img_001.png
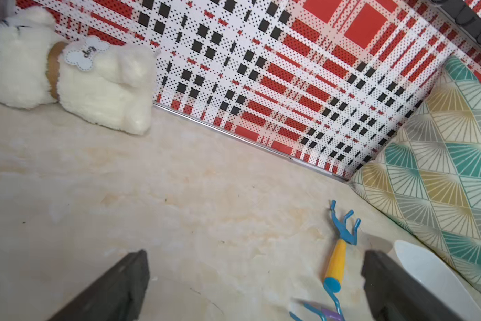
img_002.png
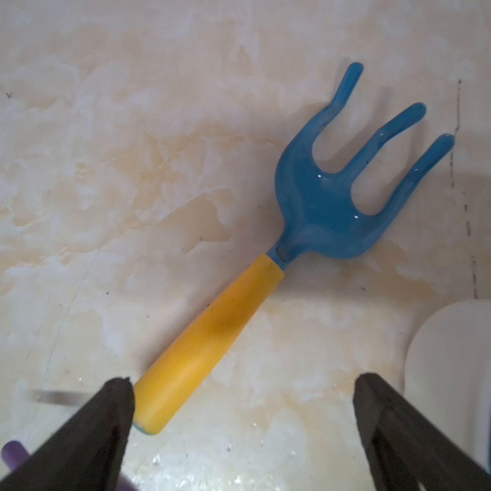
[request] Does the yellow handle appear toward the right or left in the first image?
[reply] right
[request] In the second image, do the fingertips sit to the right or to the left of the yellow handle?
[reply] right
